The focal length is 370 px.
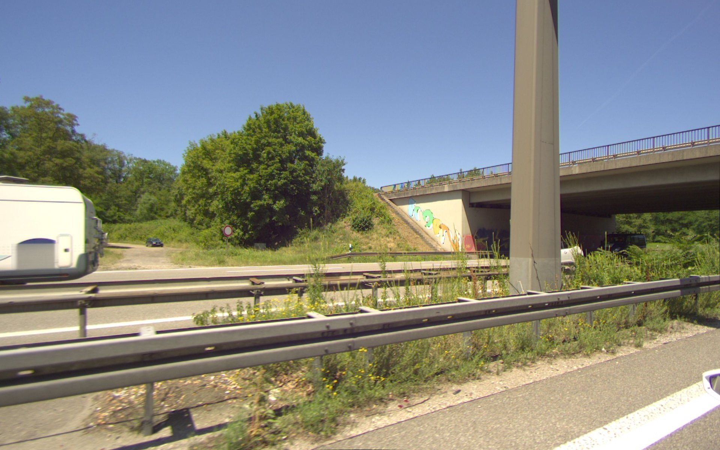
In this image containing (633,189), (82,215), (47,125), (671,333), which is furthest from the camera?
(47,125)

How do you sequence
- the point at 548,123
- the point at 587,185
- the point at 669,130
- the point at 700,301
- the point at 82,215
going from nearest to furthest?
the point at 548,123
the point at 700,301
the point at 82,215
the point at 669,130
the point at 587,185

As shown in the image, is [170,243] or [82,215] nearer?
[82,215]

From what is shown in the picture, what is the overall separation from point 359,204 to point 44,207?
30301mm

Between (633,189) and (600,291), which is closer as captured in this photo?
(600,291)

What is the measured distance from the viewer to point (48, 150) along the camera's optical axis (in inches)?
1805

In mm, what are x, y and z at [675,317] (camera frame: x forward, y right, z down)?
(6505, 5504, 1517)

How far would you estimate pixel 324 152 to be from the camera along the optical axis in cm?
3783

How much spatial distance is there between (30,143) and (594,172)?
56.8 metres

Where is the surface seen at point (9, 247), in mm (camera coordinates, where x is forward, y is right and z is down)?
(8882, -8502, 455)

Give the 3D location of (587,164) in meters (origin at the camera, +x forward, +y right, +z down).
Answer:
(25.03, 15.23, -4.09)

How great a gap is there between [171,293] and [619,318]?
7032 mm

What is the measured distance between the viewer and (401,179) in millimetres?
41447

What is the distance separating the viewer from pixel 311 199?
37.6 metres

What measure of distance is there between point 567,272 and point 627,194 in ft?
104

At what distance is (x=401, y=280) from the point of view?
6.98m

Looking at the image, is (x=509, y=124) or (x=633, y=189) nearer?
(x=509, y=124)

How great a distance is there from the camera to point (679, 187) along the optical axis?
28.4m

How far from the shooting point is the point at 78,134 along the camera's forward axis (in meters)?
47.5

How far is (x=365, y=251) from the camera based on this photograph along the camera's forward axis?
2701 centimetres

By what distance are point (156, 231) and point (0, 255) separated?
10.8 ft

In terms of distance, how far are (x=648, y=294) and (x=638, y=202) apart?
131 ft

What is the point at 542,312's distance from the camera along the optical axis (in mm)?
4576
